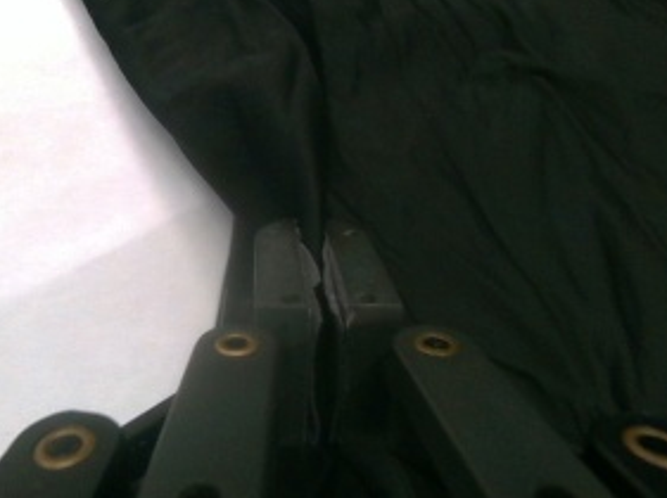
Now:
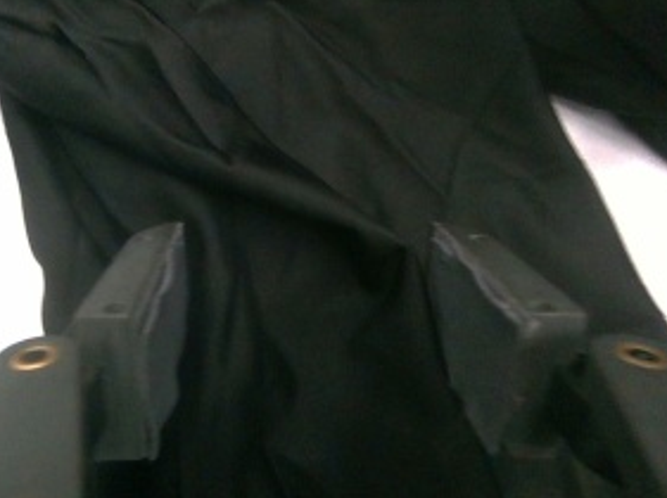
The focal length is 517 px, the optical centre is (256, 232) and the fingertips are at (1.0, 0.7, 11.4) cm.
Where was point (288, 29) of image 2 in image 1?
[553, 107]
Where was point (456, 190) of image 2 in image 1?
out of view
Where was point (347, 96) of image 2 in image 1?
[603, 177]
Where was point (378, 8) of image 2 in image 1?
[640, 102]
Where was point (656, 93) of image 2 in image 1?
out of view
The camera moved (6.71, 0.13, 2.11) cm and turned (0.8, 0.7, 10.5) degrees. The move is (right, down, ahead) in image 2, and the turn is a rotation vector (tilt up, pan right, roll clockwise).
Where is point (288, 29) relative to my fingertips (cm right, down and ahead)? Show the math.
In image 1: (553, 107)
Lens distortion: small
Without the rotation = (553, 107) rotated by (-0.8, -0.7, -10.5) degrees = (517, 65)
Shift in x = 517 - 288 = 229 px
Pixels from centre = 517 - 256 = 261 px
Depth = (focal length * move right - pixels from centre * move ahead) / shift = (517 * 6.71 - 261 * 2.11) / 229 = (3469.07 - 550.71) / 229 = 2918.36 / 229 = 12.7 cm
Right of the camera = (x - centre x) * depth / focal length = (288 - 256) * 12.7 / 517 = 0.8 cm
Down from the camera = (y - centre y) * depth / focal length = (29 - 232) * 12.7 / 517 = -5.0 cm
Offset = (right, down, depth) - fingertips = (0.8, -5.0, 12.7) - (1.0, 0.7, 11.4) = (-0.2, -5.7, 1.3) cm
Is that point where the fingertips would close? no
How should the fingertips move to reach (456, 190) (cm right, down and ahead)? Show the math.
In image 1: out of view, so can't triangulate
Depth by eye ~ 11.7 cm
Right of the camera = (x - centre x) * depth / focal length = (456 - 256) * 11.7 / 517 = 4.5 cm
Down from the camera = (y - centre y) * depth / focal length = (190 - 232) * 11.7 / 517 = -1.0 cm
Offset = (right, down, depth) - fingertips = (4.5, -1.0, 11.7) - (1.0, 0.7, 11.4) = (3.5, -1.7, 0.3) cm
Is that point where the fingertips would close? maybe
